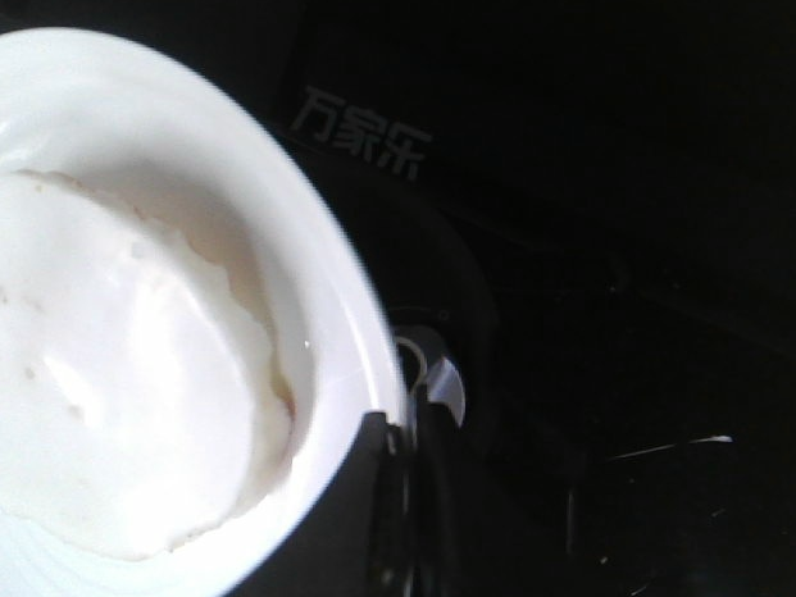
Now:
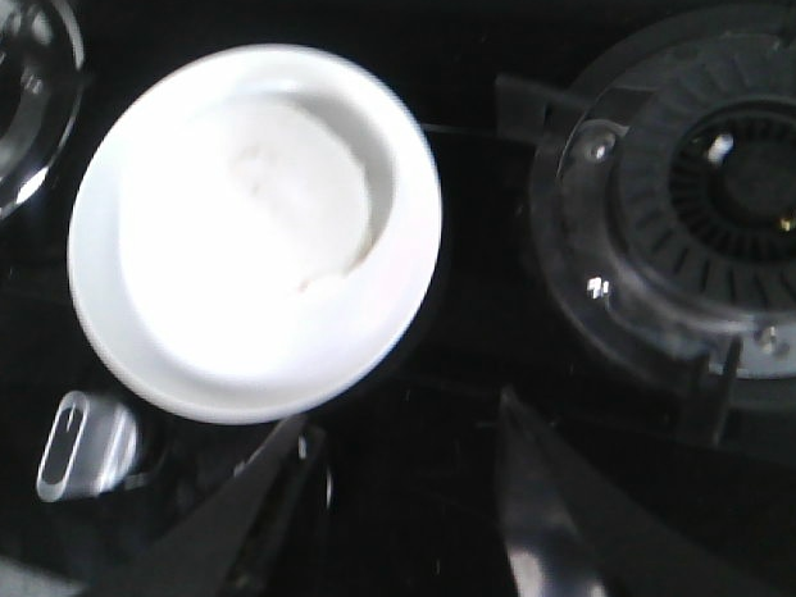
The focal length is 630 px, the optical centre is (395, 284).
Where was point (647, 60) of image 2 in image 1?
out of view
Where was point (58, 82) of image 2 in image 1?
out of view
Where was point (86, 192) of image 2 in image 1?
out of view
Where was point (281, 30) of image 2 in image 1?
out of view
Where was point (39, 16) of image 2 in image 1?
out of view
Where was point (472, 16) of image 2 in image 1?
out of view
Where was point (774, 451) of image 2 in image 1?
out of view
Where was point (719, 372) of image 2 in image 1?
out of view
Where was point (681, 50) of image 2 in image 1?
out of view
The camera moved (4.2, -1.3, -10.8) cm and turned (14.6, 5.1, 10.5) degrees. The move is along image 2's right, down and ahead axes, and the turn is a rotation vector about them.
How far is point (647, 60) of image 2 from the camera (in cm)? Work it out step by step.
Same point in image 1: out of view, so can't triangulate
Estimated depth ≈ 28.3 cm
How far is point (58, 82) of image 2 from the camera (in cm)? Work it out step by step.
Same point in image 1: out of view, so can't triangulate
Estimated depth ≈ 34.5 cm
